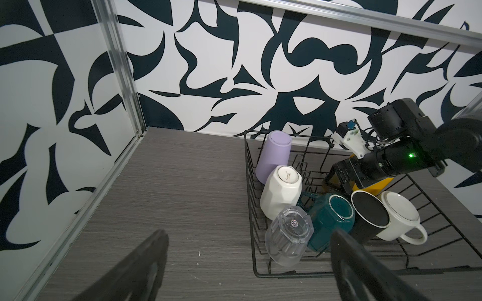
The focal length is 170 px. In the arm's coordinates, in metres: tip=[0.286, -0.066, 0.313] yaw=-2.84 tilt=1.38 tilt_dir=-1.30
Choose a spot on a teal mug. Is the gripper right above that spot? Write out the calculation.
Teal mug: pixel (332, 212)
Spot straight below the gripper: below the image
Gap right in the image ≈ 0.183 m
Gap up in the image ≈ 0.125 m
Image right, in the arm's axes = (cos(yaw), sin(yaw)) = (cos(-2.84), sin(-2.84)) = (-0.955, -0.297)
Image up, in the arm's axes = (-sin(yaw), cos(yaw)) = (0.297, -0.955)
Move = gap right × image right + gap up × image up = 0.183 × (-0.955, -0.297) + 0.125 × (0.297, -0.955) = (-0.138, -0.174) m
New position = tip + move = (0.286, -0.066) + (-0.138, -0.174) = (0.148, -0.240) m
Length of the move = √((-0.138)² + (-0.174)²) = 0.222 m
Lined up (within 0.02 m)? 0.222 ≥ 0.02, so no
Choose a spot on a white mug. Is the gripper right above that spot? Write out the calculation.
White mug: pixel (282, 191)
Spot straight below the gripper: below the image
Gap right in the image ≈ 0.100 m
Gap up in the image ≈ 0.166 m
Image right, in the arm's axes = (cos(yaw), sin(yaw)) = (cos(-2.84), sin(-2.84)) = (-0.955, -0.297)
Image up, in the arm's axes = (-sin(yaw), cos(yaw)) = (0.297, -0.955)
Move = gap right × image right + gap up × image up = 0.100 × (-0.955, -0.297) + 0.166 × (0.297, -0.955) = (-0.046, -0.188) m
New position = tip + move = (0.286, -0.066) + (-0.046, -0.188) = (0.240, -0.254) m
Length of the move = √((-0.046)² + (-0.188)²) = 0.194 m
Lined up (within 0.02 m)? 0.194 ≥ 0.02, so no
